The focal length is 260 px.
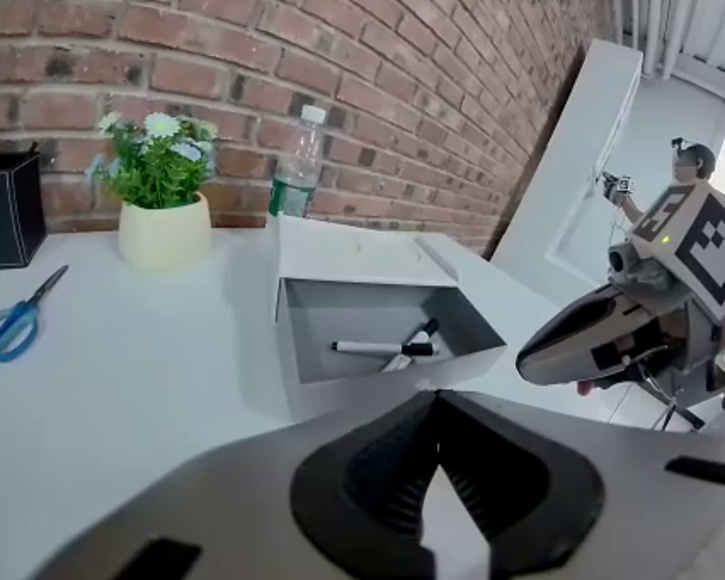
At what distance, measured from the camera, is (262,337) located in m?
0.28

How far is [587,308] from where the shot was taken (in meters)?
0.16

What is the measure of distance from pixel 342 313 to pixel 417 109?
1.702 feet

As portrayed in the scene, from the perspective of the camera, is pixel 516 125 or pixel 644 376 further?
pixel 516 125

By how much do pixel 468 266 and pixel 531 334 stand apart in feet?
0.88

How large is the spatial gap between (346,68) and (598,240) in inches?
82.39

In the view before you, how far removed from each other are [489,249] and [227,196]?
128.1 centimetres

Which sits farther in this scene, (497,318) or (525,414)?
(497,318)

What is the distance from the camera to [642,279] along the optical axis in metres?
0.11

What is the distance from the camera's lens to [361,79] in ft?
1.34

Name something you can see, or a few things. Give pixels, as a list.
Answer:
- clear bottle [293,176]

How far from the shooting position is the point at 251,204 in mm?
463

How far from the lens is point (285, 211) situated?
0.37 metres

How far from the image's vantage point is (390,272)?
31.9 cm

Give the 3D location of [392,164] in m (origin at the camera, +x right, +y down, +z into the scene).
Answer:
(0.063, -0.310, 0.586)

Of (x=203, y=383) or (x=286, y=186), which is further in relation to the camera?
(x=286, y=186)

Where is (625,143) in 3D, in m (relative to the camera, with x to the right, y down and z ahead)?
(2.014, -1.147, 1.135)

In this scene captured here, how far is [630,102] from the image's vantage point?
2.073 ft
